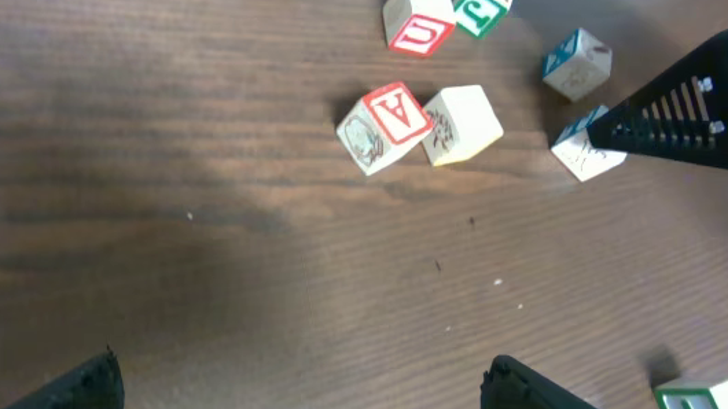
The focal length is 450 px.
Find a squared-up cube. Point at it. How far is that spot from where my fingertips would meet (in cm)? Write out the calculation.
Where the fingertips would meet: at (299, 379), depth ~ 9.5 cm
Squared-up cube: at (385, 126), depth ~ 20.9 cm
Ahead = object depth - fingertip depth = 20.9 - 9.5 = 11.4 cm
Right of the fingertips ~ 3.9 cm
Down from the fingertips ~ -7.8 cm
Distance = sqrt(ahead**2 + right**2 + down**2) = sqrt(11.4**2 + 3.9**2 + (-7.8)**2) = 14.4 cm
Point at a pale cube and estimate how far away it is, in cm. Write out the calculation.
Position in the image: (585, 159)
Edge pixels: (574, 122), (606, 170)
Apparent size = sqrt((606 - 574)**2 + (170 - 122)**2) = 58 px
Real size ~ 3.9 cm
Distance = focal length * real size / apparent size = 450 * 3.9 / 58 = 30.3 cm
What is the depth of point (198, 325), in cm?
17.8
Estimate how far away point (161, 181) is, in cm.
19.3
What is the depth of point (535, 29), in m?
0.342
